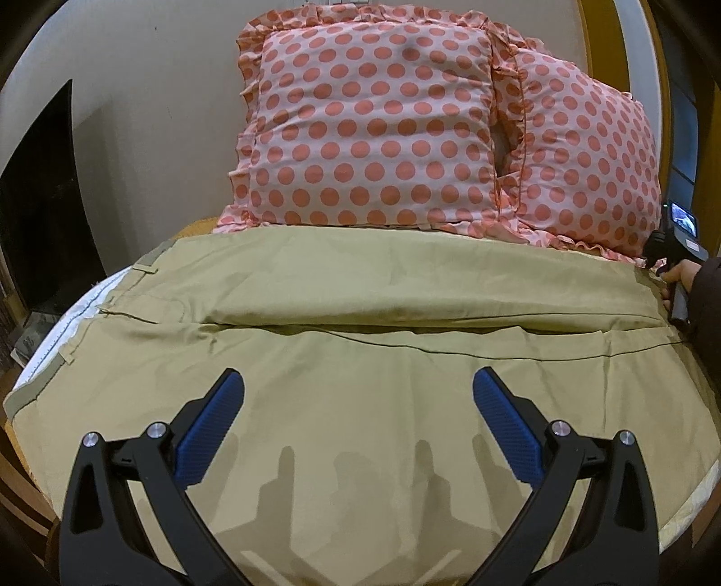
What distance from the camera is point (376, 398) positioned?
0.16 m

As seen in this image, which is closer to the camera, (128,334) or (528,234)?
(128,334)

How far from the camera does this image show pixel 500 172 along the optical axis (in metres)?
0.44

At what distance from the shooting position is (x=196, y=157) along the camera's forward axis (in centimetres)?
48.8

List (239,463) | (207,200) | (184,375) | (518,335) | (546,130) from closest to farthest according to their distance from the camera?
(239,463)
(184,375)
(518,335)
(546,130)
(207,200)

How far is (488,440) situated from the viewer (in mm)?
130

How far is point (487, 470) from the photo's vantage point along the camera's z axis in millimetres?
115

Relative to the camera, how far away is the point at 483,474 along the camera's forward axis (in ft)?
0.37

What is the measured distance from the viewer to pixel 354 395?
0.16 meters

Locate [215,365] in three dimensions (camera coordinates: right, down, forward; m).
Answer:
(-0.105, 0.051, 0.177)

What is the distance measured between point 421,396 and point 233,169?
568 millimetres

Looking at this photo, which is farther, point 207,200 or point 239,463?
point 207,200

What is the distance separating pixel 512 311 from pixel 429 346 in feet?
0.26

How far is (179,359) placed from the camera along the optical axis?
0.18 m

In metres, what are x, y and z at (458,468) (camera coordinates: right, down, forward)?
(0.053, 0.091, 0.119)

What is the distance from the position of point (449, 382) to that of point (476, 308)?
0.07 m

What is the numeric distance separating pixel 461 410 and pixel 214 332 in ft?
0.64
